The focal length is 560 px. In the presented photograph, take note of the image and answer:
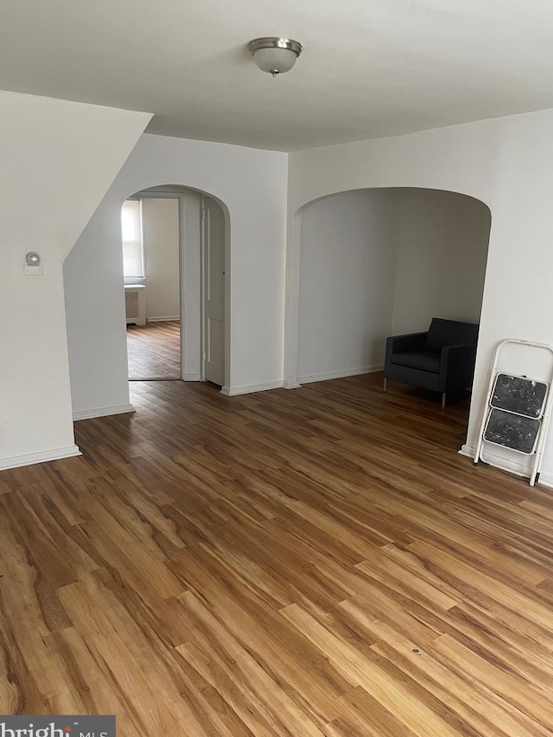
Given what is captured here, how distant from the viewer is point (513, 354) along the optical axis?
4.10 m

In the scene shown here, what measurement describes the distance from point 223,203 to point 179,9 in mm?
3325

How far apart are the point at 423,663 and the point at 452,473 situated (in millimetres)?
2041

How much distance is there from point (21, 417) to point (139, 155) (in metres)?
2.49

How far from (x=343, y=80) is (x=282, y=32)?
0.77 metres

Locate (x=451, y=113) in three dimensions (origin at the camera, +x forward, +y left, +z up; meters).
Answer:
(3.83, -1.20, 1.74)

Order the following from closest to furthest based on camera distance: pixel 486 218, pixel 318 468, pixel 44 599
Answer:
pixel 44 599, pixel 318 468, pixel 486 218

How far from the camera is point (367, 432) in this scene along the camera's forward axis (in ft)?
16.3

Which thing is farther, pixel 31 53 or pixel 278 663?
pixel 31 53

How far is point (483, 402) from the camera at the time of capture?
4.34 metres

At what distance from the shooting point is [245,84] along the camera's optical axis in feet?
10.5

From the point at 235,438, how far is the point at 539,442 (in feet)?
7.72

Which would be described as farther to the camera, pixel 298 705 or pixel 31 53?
pixel 31 53

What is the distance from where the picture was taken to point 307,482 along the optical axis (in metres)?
3.92

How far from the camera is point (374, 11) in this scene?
216cm

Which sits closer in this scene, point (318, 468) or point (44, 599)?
point (44, 599)

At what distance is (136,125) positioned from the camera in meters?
4.02

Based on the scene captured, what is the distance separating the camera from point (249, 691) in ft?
6.85

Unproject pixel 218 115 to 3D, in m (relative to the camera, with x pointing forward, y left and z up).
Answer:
(4.07, 0.42, 1.83)

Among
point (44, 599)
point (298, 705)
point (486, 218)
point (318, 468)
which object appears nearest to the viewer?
point (298, 705)

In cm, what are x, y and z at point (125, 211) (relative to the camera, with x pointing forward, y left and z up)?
(1029, 277, 288)

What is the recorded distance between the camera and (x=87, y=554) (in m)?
2.98

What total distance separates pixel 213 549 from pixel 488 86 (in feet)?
9.89
